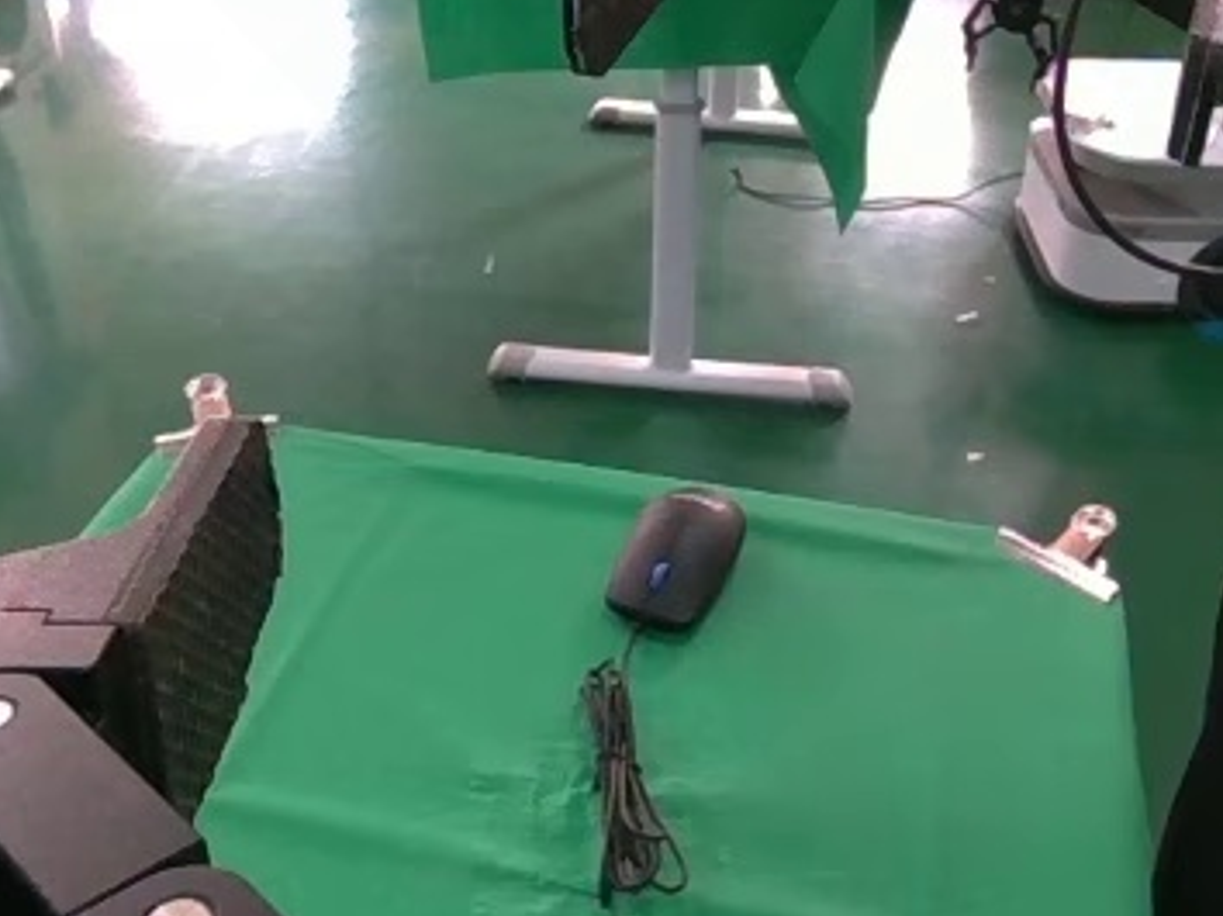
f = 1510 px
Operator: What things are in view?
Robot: Computer mouse, cable, cloth, clips, table leg, gripper
Operator: need width of the mouse near <678, 554>
Give it in cm. No need to be exact. Just the number.
Robot: 6
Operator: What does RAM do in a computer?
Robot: RAM temporarily holds the data and programs the computer is using.
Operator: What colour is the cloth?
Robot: The cloth is green.
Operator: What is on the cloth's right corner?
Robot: A metal clip
